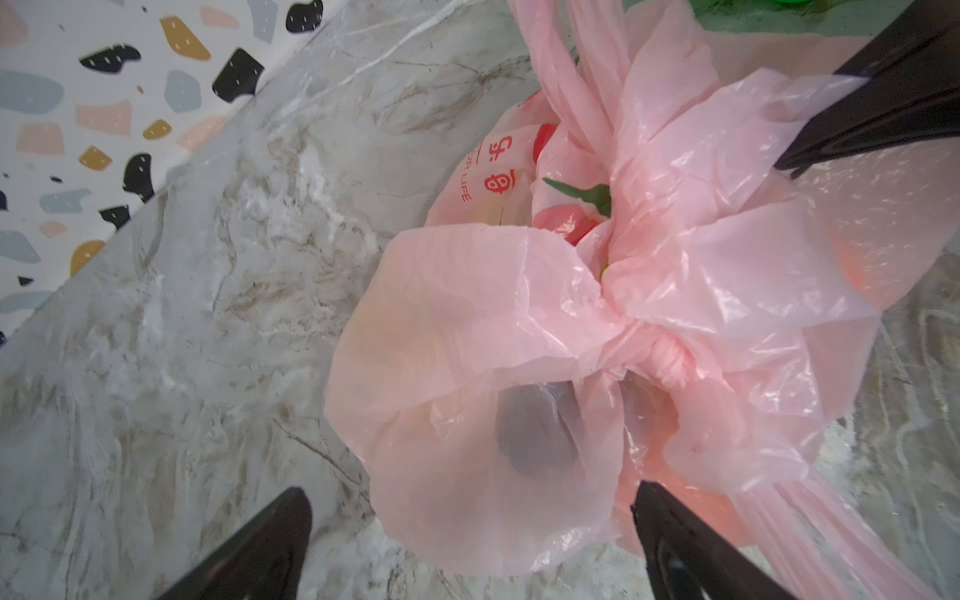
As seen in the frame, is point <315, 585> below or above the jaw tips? In the frame, point <315, 585> is below the jaw tips.
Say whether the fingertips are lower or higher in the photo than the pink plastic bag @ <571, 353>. The fingertips are lower in the photo.
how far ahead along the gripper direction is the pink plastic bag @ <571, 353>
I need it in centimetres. 3.0 centimetres ahead.
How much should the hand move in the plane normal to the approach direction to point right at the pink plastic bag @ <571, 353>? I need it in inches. The gripper should go 1.2 inches to the right and 1.1 inches up.
